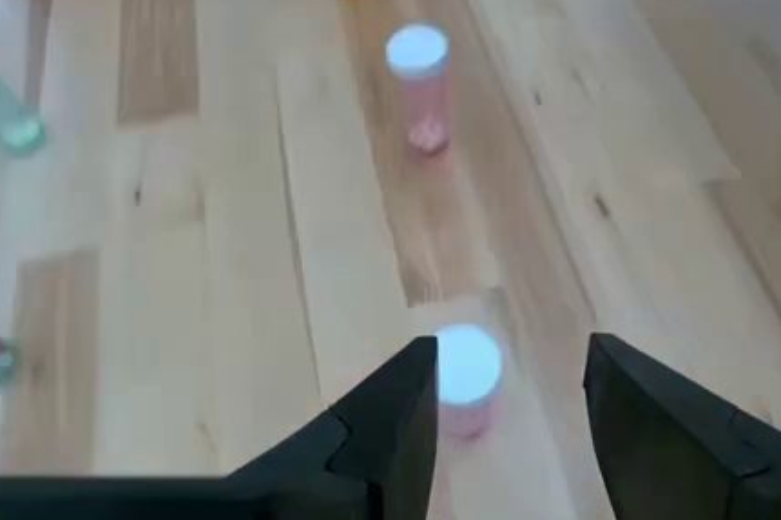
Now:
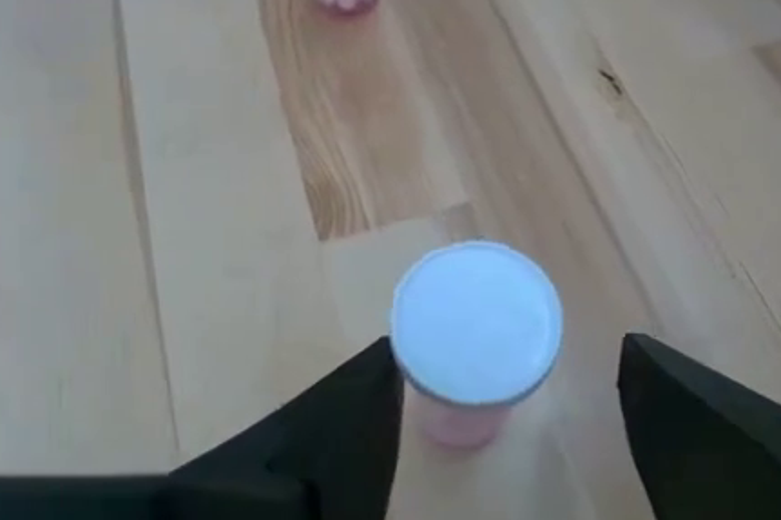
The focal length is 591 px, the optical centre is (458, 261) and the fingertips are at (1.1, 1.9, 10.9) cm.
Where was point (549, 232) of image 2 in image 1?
[552, 310]
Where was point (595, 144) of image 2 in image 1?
[586, 250]
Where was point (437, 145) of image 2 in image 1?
[483, 246]
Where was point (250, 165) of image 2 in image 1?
[366, 256]
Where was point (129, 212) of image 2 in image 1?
[293, 284]
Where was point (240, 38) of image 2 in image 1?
[359, 169]
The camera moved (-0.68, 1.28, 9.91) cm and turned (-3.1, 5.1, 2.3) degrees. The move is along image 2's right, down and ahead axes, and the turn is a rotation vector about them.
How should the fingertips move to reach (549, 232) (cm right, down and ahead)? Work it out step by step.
Match in image 1: (552, 310)
Lens distortion: small
With the camera's turn undone = (552, 310) rotated by (3.1, -5.1, -2.3) degrees = (500, 275)
Parallax in x = 500 - 549 = -49 px
Pixels from centre = 500 - 458 = 42 px
Depth = (focal length · move right - pixels from centre · move ahead) / parallax = (591 · (-0.68) - 42 · 9.91) / (-49) = (-401.88 - 416.22) / (-49) = -818.1 / (-49) = 16.7 cm
Right of the camera = (x - centre x) · depth / focal length = (549 - 458) · 16.7 / 591 = 2.6 cm
Down from the camera = (y - centre y) · depth / focal length = (232 - 261) · 16.7 / 591 = -0.8 cm
Offset = (right, down, depth) - fingertips = (2.6, -0.8, 16.7) - (1.1, 1.9, 10.9) = (1.5, -2.7, 5.8) cm
Between the fingers? no
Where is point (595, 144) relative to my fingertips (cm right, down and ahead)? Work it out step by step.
Match in image 1: (586, 250)
Lens distortion: small
With the camera's turn undone = (586, 250) rotated by (3.1, -5.1, -2.3) degrees = (531, 214)
Parallax in y = 214 - 144 = 70 px
Pixels from centre = 214 - 261 = -47 px
Depth = (focal length · move down - pixels from centre · move ahead) / parallax = (591 · 1.28 - (-47) · 9.91) / 70 = (756.48 - (-465.77)) / 70 = 1222.25 / 70 = 17.5 cm
Right of the camera = (x - centre x) · depth / focal length = (595 - 458) · 17.5 / 591 = 4.1 cm
Down from the camera = (y - centre y) · depth / focal length = (144 - 261) · 17.5 / 591 = -3.5 cm
Offset = (right, down, depth) - fingertips = (4.1, -3.5, 17.5) - (1.1, 1.9, 10.9) = (3.0, -5.4, 6.6) cm
Between the fingers? no
